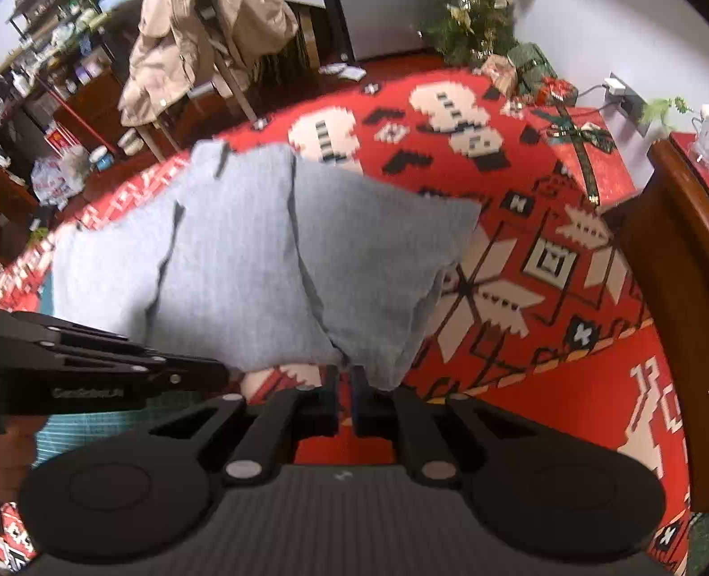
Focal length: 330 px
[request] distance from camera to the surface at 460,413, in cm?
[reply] 7.6 cm
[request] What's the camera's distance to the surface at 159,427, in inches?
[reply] 2.5 in
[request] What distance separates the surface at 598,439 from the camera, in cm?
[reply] 14.1 cm
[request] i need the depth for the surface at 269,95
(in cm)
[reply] 131.0 cm
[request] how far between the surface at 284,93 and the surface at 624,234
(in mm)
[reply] 1405 mm
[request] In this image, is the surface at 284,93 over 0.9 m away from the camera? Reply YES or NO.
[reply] YES
